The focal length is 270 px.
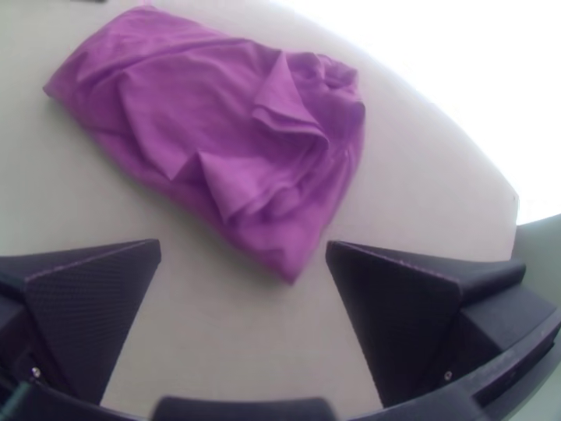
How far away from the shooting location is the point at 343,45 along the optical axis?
11.63 inches

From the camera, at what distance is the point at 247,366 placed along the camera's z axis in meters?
0.213

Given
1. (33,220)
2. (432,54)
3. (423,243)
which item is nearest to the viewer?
(33,220)

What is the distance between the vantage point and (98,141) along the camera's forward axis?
21.2 centimetres

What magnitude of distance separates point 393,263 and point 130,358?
0.785ft

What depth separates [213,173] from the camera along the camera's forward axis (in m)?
0.198

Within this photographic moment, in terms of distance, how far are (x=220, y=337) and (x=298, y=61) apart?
269 mm

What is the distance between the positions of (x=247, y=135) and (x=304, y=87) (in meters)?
0.076

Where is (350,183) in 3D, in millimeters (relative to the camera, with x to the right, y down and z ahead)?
(70, -25, 259)

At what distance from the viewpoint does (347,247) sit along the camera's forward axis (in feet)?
0.304

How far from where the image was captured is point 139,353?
19.4 cm

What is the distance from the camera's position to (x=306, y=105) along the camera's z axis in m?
0.236

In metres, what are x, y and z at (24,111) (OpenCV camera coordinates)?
(-0.310, -0.111, 0.196)

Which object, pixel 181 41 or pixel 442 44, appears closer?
pixel 181 41

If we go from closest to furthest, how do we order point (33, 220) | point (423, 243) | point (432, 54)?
1. point (33, 220)
2. point (423, 243)
3. point (432, 54)

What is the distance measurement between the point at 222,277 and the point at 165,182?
0.094 meters

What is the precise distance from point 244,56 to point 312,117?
9.2cm

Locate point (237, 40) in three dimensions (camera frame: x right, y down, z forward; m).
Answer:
(-0.041, -0.175, 0.234)

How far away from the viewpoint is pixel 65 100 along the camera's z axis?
0.664 ft

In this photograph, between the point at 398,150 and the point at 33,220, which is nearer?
the point at 33,220

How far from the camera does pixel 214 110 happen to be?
0.223 m

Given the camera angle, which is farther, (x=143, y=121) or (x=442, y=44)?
(x=442, y=44)

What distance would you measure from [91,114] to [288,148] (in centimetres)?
20.2
